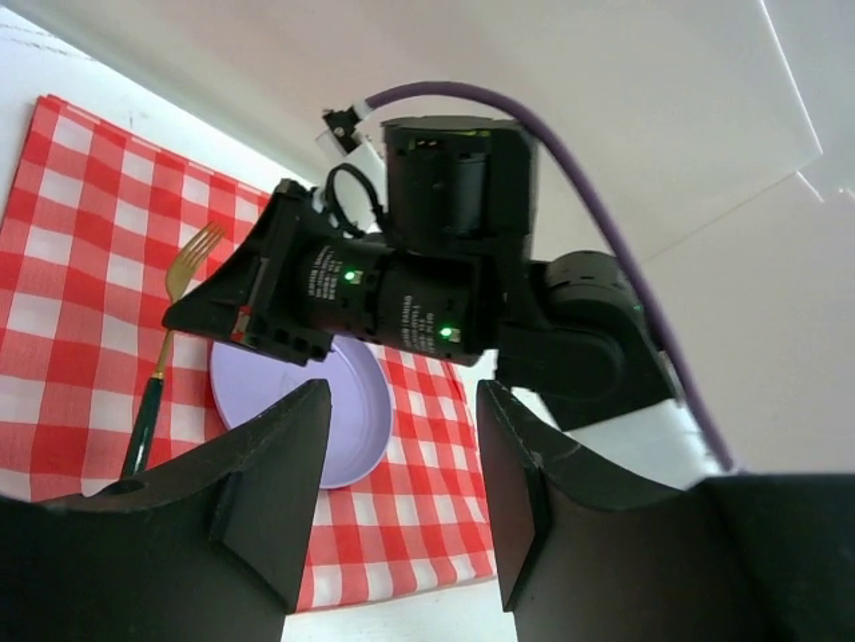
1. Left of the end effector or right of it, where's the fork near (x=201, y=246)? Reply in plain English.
I'm going with left.
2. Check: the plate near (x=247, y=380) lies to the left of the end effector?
yes
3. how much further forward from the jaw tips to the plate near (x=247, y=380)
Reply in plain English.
17.6 cm ahead.
